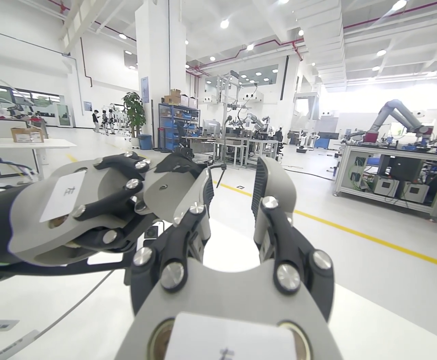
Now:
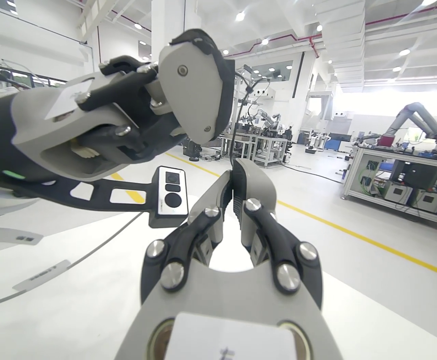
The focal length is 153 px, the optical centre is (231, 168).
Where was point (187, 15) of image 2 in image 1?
[171, 24]
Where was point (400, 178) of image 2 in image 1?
[387, 172]
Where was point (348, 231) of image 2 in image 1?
[342, 227]
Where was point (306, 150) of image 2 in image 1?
[297, 150]
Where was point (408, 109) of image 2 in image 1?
[388, 106]
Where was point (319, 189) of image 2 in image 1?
[311, 188]
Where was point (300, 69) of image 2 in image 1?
[286, 72]
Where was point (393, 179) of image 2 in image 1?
[380, 173]
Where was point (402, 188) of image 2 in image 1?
[389, 181]
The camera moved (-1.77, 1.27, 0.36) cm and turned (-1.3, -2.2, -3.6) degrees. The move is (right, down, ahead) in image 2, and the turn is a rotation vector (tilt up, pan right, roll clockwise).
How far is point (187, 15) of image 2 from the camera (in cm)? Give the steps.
Match in image 1: (171, 24)
Lens distortion: small
With the camera's turn undone = (171, 24) rotated by (1.3, 2.2, 3.6) degrees = (186, 16)
Parallax in x = 186 - 187 = -1 px, too small to triangulate
Depth by eye ~ 413.0 cm
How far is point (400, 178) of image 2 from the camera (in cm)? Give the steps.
Match in image 1: (387, 172)
Lens distortion: small
With the camera's turn undone = (387, 172) rotated by (1.3, 2.2, 3.6) degrees = (399, 179)
Parallax in x = 399 - 400 = -1 px, too small to triangulate
Depth by eye ~ 265.6 cm
